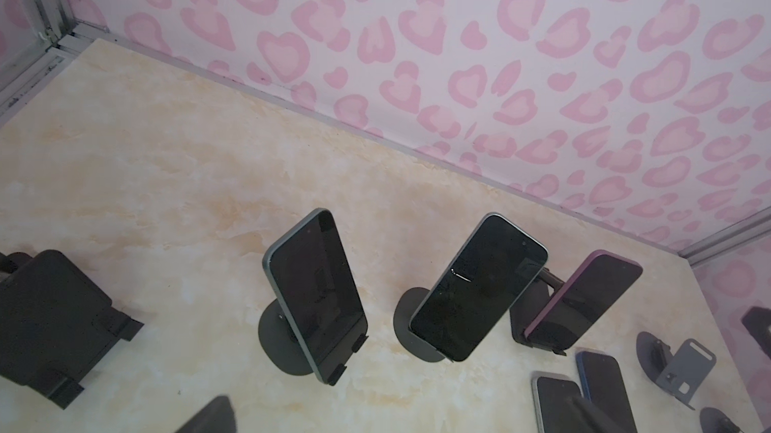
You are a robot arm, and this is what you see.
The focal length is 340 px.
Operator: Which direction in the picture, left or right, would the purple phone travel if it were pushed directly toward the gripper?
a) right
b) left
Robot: b) left
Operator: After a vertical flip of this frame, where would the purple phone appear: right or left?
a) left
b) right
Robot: b) right
